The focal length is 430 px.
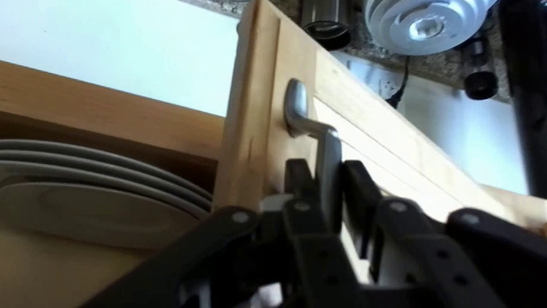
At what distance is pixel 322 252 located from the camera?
0.324 ft

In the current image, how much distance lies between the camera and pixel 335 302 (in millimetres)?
81

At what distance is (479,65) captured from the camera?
0.90m

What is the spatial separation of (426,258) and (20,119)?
1.037 feet

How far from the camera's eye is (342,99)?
0.744 feet

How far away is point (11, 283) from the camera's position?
49.5 cm

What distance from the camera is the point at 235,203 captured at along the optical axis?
0.17 metres

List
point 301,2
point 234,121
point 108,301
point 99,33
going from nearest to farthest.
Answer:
point 108,301 → point 234,121 → point 99,33 → point 301,2

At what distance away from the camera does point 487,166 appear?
91.0 cm

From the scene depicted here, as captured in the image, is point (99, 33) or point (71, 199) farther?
point (99, 33)

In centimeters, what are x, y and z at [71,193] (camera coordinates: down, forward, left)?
(3.2, 34.6, 16.5)

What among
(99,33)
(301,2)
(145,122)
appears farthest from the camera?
(301,2)

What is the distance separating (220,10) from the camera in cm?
79.2

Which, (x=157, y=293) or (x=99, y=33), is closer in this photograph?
(x=157, y=293)

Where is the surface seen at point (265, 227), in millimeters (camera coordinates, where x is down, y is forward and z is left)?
(21, 126, 2)

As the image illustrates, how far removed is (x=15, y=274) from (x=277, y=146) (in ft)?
1.52

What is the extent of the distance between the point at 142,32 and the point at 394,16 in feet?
1.36

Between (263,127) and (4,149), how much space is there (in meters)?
0.24

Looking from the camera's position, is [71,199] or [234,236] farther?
[71,199]

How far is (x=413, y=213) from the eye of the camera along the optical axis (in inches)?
5.01

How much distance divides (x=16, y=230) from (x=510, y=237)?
54.7 centimetres

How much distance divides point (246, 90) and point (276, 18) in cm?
4.8

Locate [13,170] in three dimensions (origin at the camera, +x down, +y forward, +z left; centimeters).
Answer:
(1.3, 32.5, 20.1)
